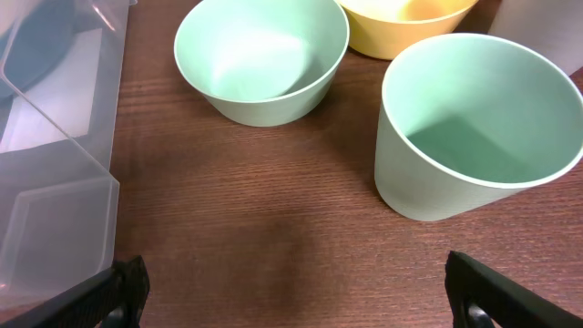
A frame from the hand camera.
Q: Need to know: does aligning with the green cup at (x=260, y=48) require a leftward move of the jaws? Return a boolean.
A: true
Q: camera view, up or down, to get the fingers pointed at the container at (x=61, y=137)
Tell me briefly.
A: Move up in the image.
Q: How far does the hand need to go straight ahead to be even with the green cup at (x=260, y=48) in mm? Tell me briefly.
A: 198 mm in the pointing direction.
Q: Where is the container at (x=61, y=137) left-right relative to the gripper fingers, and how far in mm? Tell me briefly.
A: Looks like 135 mm to the left.
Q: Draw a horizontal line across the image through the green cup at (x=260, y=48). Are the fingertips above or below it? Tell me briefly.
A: In the image, the fingertips are below the green cup at (x=260, y=48).
